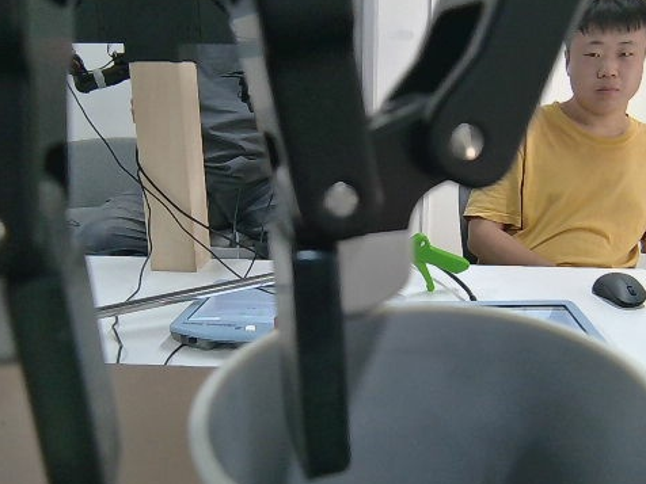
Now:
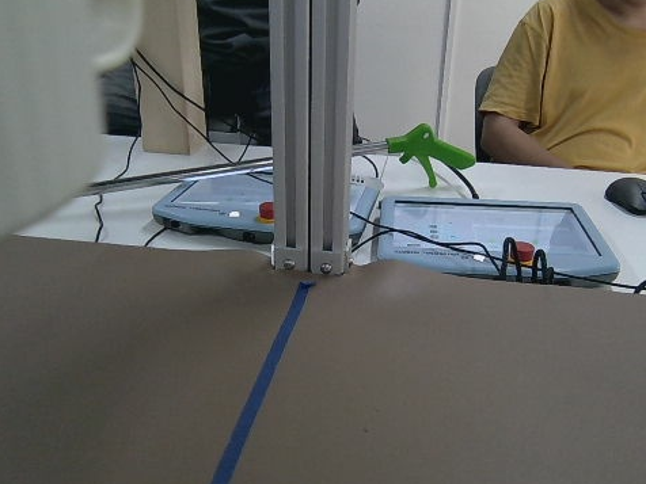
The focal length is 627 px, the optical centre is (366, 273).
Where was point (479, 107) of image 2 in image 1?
[463, 213]
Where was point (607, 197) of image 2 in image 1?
[595, 292]
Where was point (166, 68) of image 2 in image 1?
[173, 191]
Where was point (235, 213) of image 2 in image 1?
[251, 327]
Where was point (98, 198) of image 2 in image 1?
[114, 320]
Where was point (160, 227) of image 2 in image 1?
[178, 343]
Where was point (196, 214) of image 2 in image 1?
[212, 330]
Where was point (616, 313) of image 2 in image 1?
hidden
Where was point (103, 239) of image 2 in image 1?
[124, 359]
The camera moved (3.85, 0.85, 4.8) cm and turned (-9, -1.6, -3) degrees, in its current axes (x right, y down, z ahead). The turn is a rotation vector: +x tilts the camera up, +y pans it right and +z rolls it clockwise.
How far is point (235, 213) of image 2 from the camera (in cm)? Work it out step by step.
Match in image 1: (251, 327)
Lens distortion: small
Corrected for the turn = (251, 327) rotated by (9, 1.6, 3) degrees = (269, 223)
Parallax in x = 269 - 235 = 34 px
Pixels from centre = 269 - 366 = -97 px
Depth = (focal length · move right - pixels from centre · move ahead) / parallax = (627 · 3.85 - (-97) · 4.8) / 34 = (2413.95 - (-465.6)) / 34 = 2879.55 / 34 = 84.7 cm
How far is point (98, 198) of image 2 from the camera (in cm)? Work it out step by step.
Match in image 1: (114, 320)
Lens distortion: small
Corrected for the turn = (114, 320) rotated by (9, 1.6, 3) degrees = (134, 209)
Parallax in x = 134 - 98 = 36 px
Pixels from centre = 134 - 366 = -232 px
Depth = (focal length · move right - pixels from centre · move ahead) / parallax = (627 · 3.85 - (-232) · 4.8) / 36 = (2413.95 - (-1113.6)) / 36 = 3527.55 / 36 = 98.0 cm
